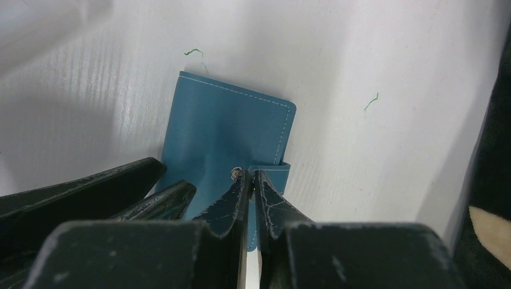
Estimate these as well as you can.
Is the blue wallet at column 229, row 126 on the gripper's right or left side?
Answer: left
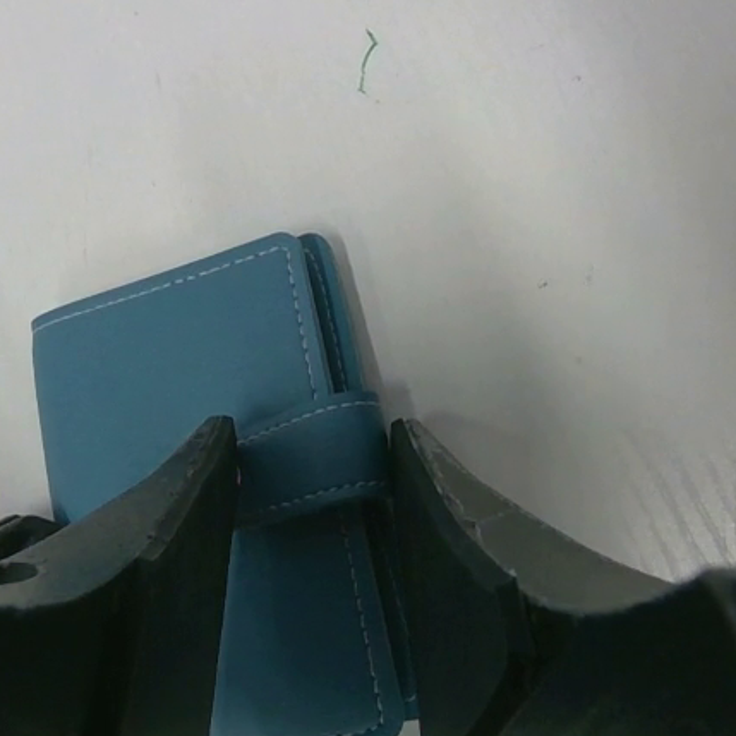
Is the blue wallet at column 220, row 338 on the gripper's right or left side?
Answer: left
